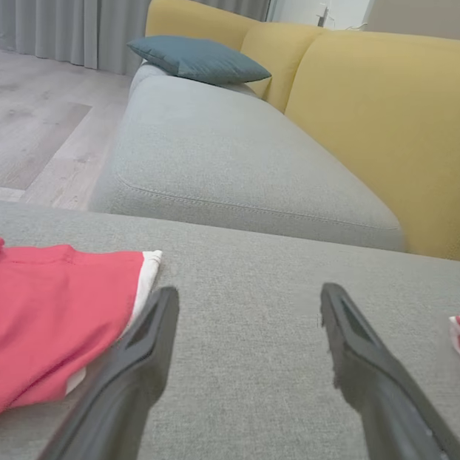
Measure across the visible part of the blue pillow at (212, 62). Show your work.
True size ≈ 65.3 cm
Opposite edges: (128, 44), (270, 75)
Size in the image = sqrt((270 - 128)^2 + (75 - 44)^2) = 145 px
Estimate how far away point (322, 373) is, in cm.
23.5
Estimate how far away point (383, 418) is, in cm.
6.8
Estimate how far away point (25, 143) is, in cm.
139.8
